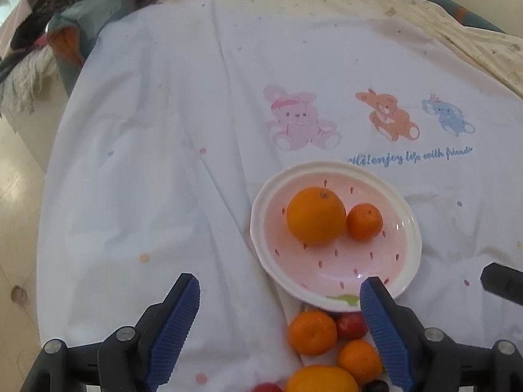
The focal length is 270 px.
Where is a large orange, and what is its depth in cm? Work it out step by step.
Position in the image: (315, 211)
Edges: (286, 215), (346, 215)
Apparent size = 346 - 286 = 60 px
True size: about 6.3 cm
Distance = focal length * true size / apparent size = 270 * 6.3 / 60 = 28.4 cm
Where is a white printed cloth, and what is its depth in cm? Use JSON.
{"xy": [194, 99], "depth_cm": 39.8}
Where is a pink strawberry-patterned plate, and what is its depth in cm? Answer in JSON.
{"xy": [325, 275], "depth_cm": 28.1}
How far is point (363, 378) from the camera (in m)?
0.195
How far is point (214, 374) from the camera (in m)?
0.200
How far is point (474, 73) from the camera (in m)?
0.586
